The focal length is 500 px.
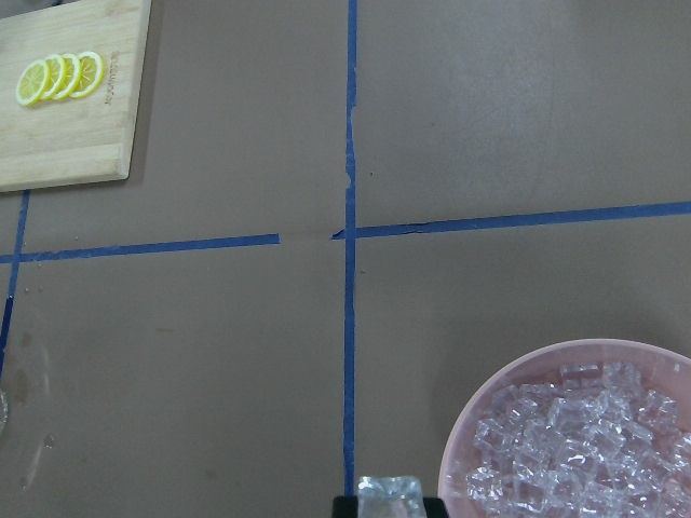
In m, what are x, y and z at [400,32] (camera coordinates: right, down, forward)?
(0.054, -0.229, 0.509)

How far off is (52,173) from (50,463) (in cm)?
31.3

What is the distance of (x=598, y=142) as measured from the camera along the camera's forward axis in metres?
0.430

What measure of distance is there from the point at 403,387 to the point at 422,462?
0.061 meters

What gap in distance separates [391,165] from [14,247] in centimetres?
44.6

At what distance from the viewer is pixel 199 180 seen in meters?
0.531

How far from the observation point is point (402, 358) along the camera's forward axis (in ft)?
1.418

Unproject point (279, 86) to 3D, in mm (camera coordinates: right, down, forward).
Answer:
(-72, -182, 533)

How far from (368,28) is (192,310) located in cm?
34.1

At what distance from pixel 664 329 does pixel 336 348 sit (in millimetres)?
264

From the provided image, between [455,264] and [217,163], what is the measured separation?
27.2cm

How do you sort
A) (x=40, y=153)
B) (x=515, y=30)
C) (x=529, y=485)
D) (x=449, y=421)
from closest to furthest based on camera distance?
(x=529, y=485)
(x=449, y=421)
(x=515, y=30)
(x=40, y=153)

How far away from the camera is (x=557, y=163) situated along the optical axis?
1.428 ft

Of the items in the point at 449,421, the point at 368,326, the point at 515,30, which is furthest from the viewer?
the point at 515,30

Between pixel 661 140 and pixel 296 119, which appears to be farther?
pixel 296 119

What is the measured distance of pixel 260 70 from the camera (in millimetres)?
545

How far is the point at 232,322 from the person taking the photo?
18.99 inches

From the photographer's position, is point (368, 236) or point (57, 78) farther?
point (57, 78)

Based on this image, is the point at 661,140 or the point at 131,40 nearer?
the point at 661,140

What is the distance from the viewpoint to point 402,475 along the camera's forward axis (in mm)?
410

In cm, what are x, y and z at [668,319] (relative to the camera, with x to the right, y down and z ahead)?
(24.9, 4.8, 38.5)

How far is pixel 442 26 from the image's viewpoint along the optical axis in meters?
0.498

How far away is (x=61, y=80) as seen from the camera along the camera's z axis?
582mm
